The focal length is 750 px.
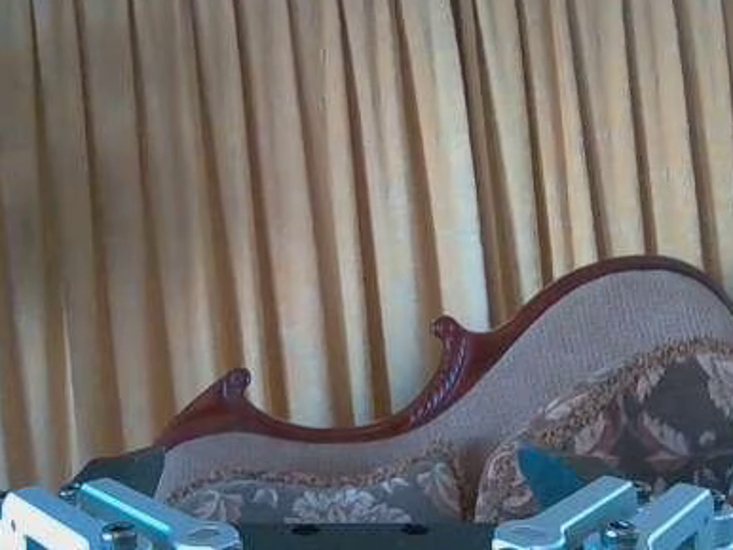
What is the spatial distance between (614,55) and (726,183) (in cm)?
58.9

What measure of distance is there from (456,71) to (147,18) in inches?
41.60

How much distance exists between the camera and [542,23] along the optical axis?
265.5 centimetres

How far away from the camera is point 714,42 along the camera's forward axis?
106.87 inches

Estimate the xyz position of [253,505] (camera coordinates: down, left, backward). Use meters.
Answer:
(0.515, 0.253, -1.644)

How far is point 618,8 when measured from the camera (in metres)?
2.685

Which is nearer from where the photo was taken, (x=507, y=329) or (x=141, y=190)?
(x=507, y=329)

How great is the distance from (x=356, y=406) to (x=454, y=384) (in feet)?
1.950

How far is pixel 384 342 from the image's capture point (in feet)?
8.292

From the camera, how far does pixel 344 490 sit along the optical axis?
5.652 ft

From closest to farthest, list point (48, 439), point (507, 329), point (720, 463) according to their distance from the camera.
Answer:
point (720, 463), point (507, 329), point (48, 439)

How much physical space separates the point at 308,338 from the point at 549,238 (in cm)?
90.2

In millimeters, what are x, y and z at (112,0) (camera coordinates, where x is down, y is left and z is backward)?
(-925, 854, -2464)

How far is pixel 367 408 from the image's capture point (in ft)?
8.213

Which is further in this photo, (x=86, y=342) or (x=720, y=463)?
(x=86, y=342)

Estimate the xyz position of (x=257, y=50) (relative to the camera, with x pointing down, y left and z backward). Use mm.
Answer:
(-759, 370, -2512)

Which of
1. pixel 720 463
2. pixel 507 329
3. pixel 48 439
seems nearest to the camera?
pixel 720 463

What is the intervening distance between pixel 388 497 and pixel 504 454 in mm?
284

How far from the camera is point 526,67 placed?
2.643 meters

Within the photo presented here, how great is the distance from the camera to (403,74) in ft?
8.397

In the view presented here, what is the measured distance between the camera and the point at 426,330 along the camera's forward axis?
250.8cm

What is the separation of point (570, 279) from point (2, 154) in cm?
184.1
